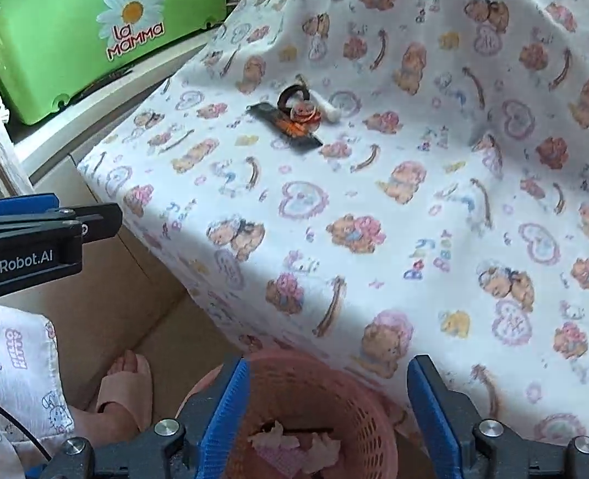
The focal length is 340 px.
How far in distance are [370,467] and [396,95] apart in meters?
0.405

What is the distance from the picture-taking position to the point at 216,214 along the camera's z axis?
0.219 m

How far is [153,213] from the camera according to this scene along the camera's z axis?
9.07 inches

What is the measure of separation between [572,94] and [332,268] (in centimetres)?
24.6

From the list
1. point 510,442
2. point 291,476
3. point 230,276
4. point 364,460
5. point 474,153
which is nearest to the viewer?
point 510,442

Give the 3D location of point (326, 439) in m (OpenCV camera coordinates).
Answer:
(0.045, 0.315, 0.465)

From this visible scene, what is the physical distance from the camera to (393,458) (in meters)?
0.276

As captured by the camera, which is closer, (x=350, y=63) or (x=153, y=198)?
(x=153, y=198)

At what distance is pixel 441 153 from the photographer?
9.74 inches

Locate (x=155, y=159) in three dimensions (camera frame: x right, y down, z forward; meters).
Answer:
(-0.122, -0.071, 0.273)

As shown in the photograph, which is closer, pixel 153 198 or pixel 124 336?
pixel 153 198

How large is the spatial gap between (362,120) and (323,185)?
97 millimetres

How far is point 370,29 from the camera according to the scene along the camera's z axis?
0.869ft

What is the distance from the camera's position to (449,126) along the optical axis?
0.259 meters

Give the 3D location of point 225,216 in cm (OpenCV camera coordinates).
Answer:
(-4.5, -1.6, 21.7)

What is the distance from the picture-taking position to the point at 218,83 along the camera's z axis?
0.344 m

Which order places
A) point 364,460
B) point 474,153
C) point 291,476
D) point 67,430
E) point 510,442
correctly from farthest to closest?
point 291,476, point 364,460, point 67,430, point 474,153, point 510,442

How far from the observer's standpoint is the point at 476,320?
0.153m

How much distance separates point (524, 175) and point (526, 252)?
0.293ft

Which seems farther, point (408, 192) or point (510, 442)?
point (408, 192)

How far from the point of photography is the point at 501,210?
204mm

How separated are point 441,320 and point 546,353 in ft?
0.212

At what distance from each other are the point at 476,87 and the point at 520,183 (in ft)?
0.289
